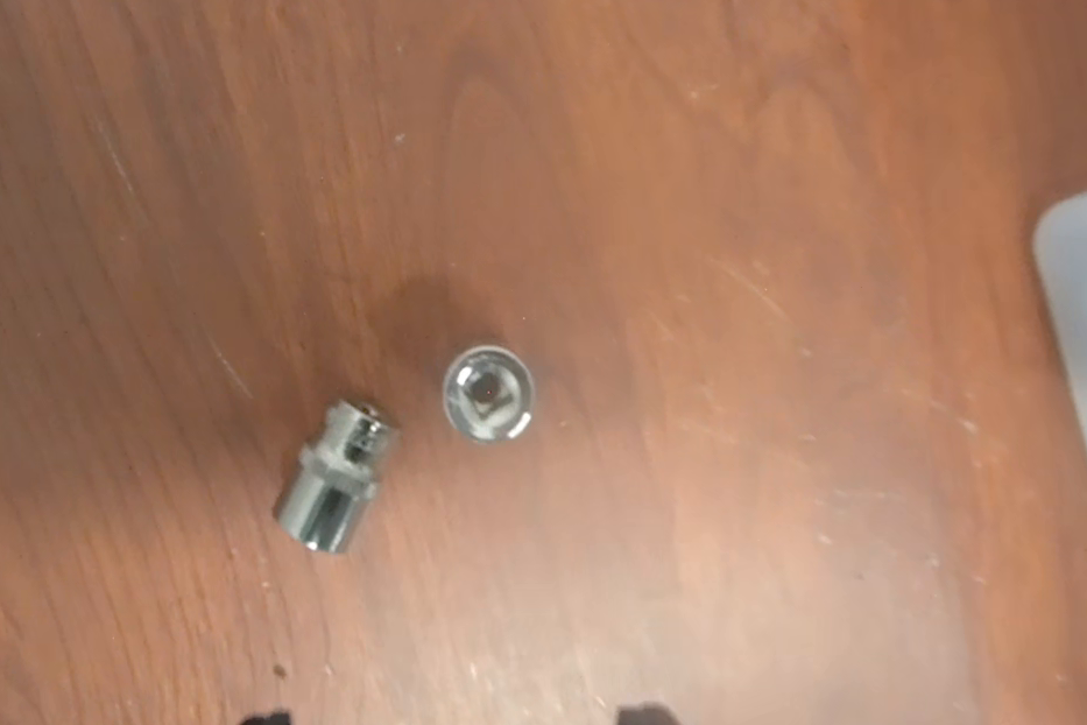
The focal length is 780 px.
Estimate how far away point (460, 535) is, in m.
0.163
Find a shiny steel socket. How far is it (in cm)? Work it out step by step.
Pixel: (326, 498)
Edge pixels: (305, 546), (368, 408)
Size in pixels = √((368 - 305)² + (546 - 408)²) = 152 px
Actual size ≈ 2.7 cm
Distance from the camera = focal length · actual size / size in pixels = 780 · 2.7 / 152 = 13.9 cm
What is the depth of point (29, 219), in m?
0.156
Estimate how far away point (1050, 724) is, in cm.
17.1
